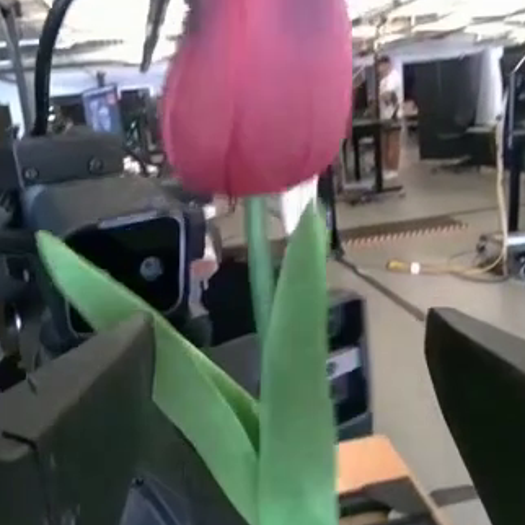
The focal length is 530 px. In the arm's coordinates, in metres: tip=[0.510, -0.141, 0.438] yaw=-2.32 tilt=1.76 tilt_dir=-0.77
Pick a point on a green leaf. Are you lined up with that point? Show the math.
Green leaf: pixel (297, 423)
Where the gripper would land, going straight down: (294, 489)
Gap right in the picture ~ 0.002 m
Gap up in the picture ~ 0.007 m
Picture right, in the arm's axes = (cos(yaw), sin(yaw)) = (cos(-2.32), sin(-2.32)) = (-0.681, -0.732)
Picture up, in the arm's axes = (-sin(yaw), cos(yaw)) = (0.732, -0.681)
Move = gap right * picture right + gap up * picture up = 0.002 * (-0.681, -0.732) + 0.007 * (0.732, -0.681) = (0.004, -0.006) m
Target = tip + move = (0.510, -0.141) + (0.004, -0.006) = (0.514, -0.147) m
Distance to move = sqrt(0.004**2 + (-0.006)**2) = 0.007 m
Lined up (within 0.02 m)? 0.007 < 0.02, so yes
